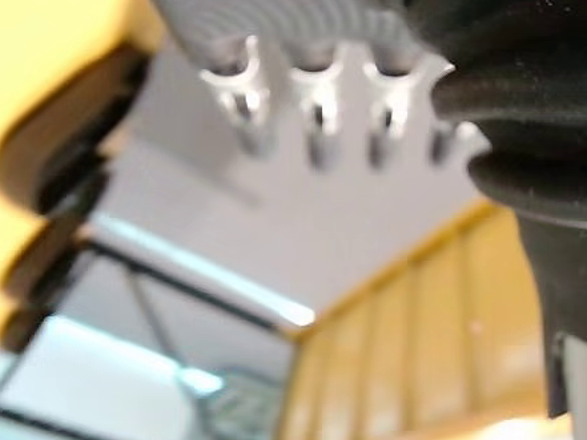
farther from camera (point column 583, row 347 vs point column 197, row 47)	Point column 197, row 47
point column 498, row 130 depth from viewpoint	6.1 cm
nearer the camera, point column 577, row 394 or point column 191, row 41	Point column 577, row 394
